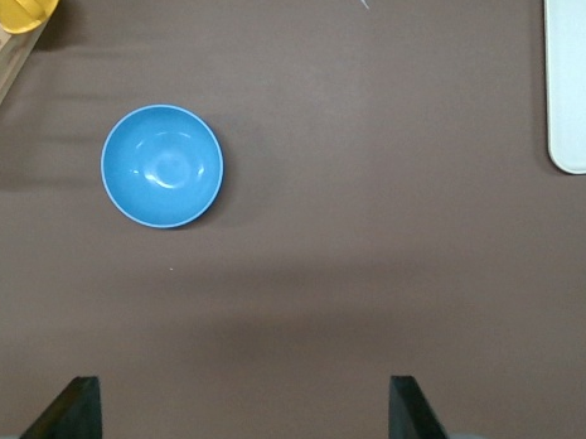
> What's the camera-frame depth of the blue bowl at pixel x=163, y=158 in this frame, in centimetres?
56.9 centimetres.
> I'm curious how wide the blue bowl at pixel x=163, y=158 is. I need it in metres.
0.134 metres.
